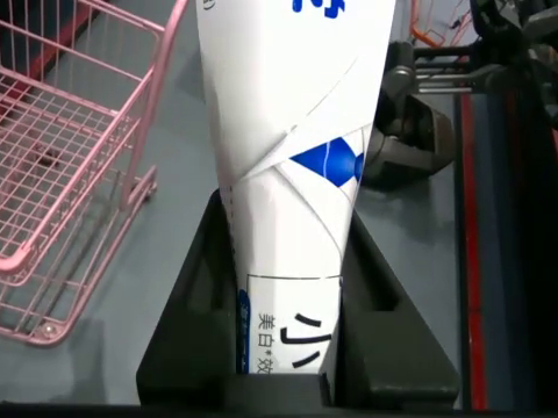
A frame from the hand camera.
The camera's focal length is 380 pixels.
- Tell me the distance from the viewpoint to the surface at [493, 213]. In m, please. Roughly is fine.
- 1.8 m
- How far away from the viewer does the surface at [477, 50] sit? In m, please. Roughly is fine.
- 1.4 m
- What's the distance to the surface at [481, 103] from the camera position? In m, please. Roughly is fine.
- 2.1 m
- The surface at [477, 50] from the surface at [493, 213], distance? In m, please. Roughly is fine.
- 0.8 m
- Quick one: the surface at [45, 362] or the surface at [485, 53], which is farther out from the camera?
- the surface at [485, 53]
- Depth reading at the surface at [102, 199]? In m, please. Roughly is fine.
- 1.2 m
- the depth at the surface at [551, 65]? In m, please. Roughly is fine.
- 1.2 m
